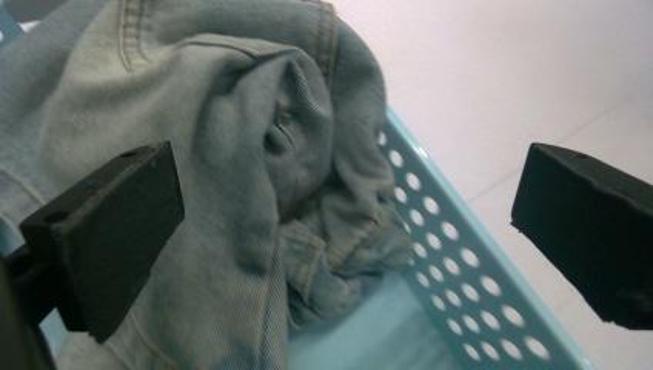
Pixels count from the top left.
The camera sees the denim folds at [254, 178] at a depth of 0.12 metres.
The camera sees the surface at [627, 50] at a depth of 0.39 metres.
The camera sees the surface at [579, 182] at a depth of 0.07 metres.
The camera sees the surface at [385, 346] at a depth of 0.20 metres.
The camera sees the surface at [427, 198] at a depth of 0.17 metres.
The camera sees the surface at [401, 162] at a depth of 0.17 metres.
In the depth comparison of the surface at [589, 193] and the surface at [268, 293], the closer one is the surface at [589, 193].
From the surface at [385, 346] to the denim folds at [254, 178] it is 0.14 metres.
